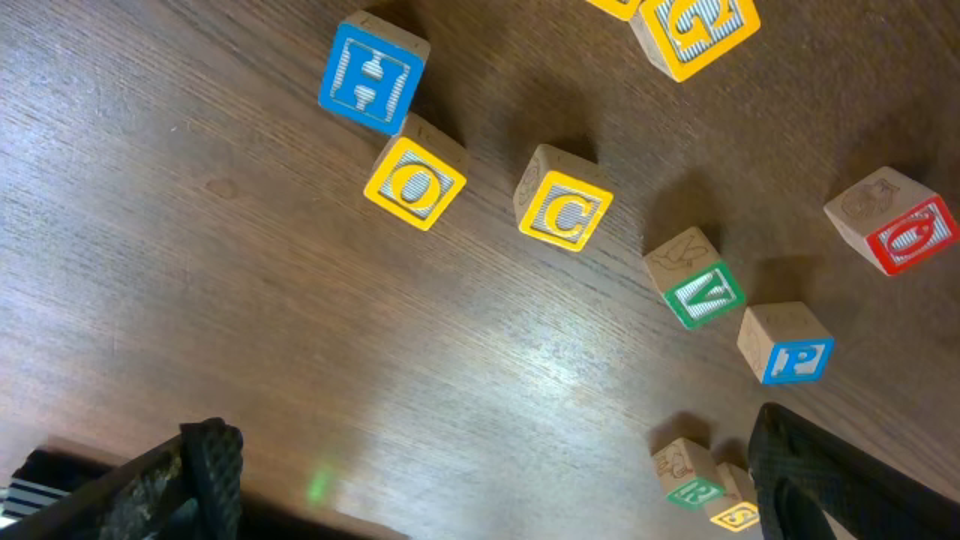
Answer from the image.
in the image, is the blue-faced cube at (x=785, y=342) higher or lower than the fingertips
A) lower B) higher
B)
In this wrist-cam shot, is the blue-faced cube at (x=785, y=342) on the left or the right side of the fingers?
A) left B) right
B)
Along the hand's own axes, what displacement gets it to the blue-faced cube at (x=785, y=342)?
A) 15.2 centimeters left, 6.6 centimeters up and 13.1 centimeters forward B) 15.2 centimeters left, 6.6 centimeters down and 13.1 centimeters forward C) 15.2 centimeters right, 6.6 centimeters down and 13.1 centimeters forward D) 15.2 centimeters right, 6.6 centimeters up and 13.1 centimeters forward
C)
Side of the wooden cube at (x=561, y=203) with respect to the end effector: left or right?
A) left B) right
B)
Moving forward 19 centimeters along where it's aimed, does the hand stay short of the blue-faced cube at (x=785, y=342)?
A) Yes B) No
B)
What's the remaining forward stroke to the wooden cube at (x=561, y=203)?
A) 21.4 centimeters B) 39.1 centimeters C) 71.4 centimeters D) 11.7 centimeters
D)
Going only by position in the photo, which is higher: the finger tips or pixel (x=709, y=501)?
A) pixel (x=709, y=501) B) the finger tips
B)
